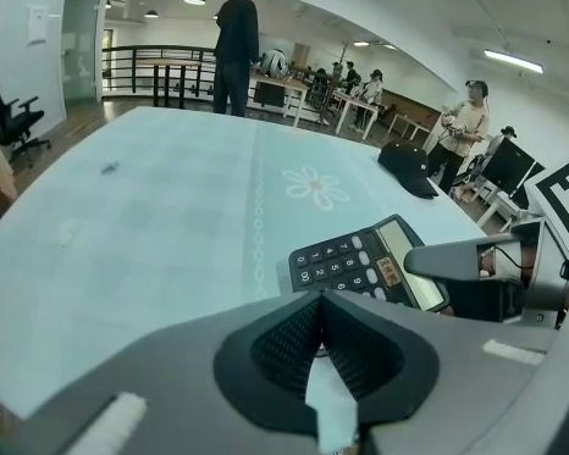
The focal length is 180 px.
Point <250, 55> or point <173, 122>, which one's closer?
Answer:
Point <173, 122>.
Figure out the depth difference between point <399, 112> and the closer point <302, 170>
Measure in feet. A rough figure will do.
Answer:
13ft.
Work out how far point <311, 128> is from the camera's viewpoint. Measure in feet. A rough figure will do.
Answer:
10ft.
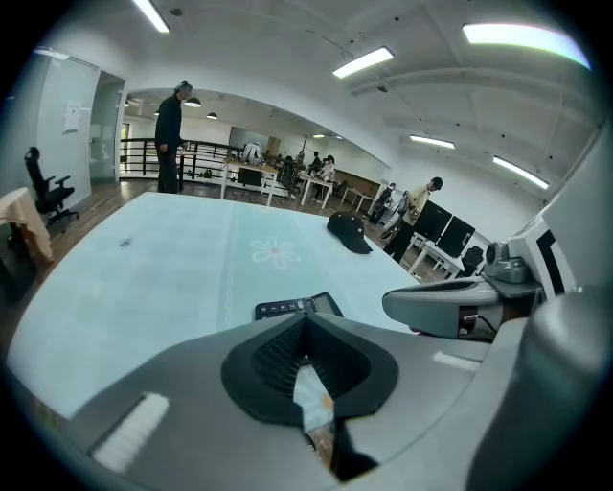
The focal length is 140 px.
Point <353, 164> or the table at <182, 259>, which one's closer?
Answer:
The table at <182, 259>.
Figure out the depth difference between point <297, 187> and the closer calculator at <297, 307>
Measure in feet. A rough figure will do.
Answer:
17ft.
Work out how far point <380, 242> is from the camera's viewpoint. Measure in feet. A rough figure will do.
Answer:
11ft.
